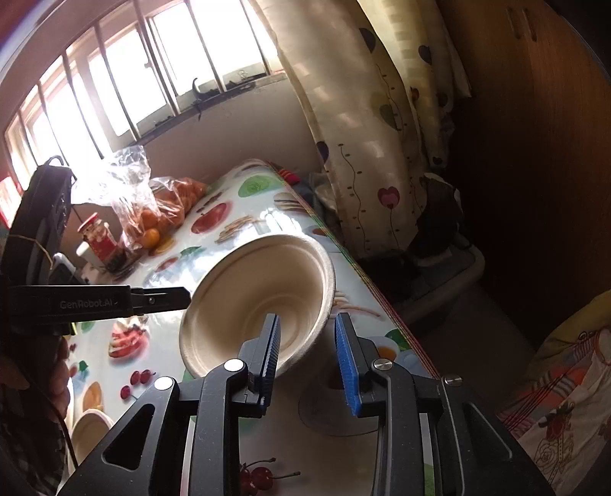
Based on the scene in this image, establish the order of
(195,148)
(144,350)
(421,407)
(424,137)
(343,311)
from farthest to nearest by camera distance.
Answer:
1. (424,137)
2. (195,148)
3. (144,350)
4. (343,311)
5. (421,407)

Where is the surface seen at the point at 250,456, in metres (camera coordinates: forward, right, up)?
(0.119, -0.039, -0.139)

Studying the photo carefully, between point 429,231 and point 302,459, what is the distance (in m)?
0.548

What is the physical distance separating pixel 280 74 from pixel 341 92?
32.0cm

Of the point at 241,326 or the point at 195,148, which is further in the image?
the point at 195,148

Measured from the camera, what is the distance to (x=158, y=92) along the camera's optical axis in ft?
1.597

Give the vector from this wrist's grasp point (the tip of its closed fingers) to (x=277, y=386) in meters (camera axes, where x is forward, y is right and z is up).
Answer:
(0.027, -0.022, -0.058)

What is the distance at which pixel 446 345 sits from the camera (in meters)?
0.687

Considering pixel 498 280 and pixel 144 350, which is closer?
pixel 144 350

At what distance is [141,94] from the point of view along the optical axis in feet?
1.515

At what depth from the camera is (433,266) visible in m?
0.572

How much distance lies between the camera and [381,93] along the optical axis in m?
0.302

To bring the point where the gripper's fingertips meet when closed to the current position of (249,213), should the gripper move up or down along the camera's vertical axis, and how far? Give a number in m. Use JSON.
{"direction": "up", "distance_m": 0.107}

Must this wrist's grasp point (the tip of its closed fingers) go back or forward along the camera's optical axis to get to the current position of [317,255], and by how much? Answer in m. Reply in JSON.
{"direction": "forward", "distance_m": 0.030}

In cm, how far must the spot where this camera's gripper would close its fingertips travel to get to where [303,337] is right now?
4.1

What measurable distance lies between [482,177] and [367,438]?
78.3 centimetres

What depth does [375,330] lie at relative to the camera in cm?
16.5

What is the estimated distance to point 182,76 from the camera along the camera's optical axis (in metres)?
0.471

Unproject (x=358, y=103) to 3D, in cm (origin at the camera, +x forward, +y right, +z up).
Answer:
(32.4, 8.9, 26.1)

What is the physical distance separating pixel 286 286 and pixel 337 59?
0.377 m

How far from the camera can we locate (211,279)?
0.637 feet

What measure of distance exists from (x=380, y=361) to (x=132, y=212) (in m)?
0.518

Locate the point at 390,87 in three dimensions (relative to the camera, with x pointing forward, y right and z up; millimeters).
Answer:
(321, 154, 310)

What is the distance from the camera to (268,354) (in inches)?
3.51

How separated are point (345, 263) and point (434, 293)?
0.431 meters

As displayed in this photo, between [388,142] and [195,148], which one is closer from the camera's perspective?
[388,142]

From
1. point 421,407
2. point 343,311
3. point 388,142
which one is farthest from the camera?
point 388,142
